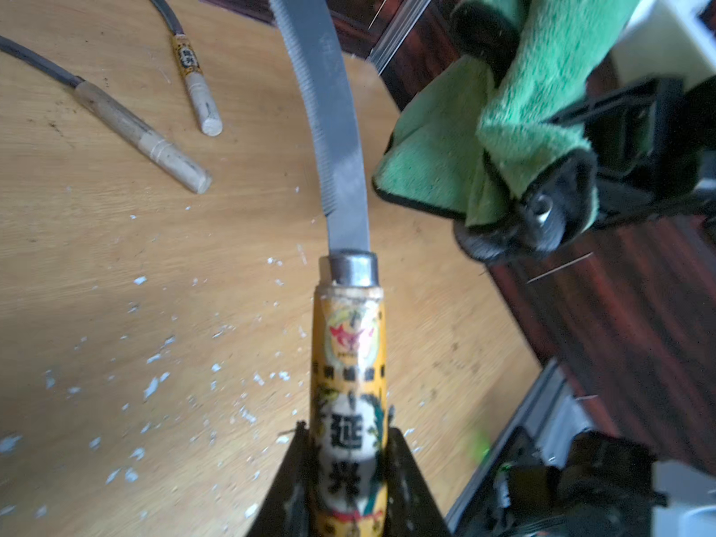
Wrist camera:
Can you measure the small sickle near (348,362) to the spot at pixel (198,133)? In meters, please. 0.361 m
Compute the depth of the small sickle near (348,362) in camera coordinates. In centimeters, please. 6.5 cm
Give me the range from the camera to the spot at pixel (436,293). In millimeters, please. 472 mm
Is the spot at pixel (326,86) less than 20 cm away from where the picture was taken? yep
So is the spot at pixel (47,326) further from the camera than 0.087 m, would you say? yep
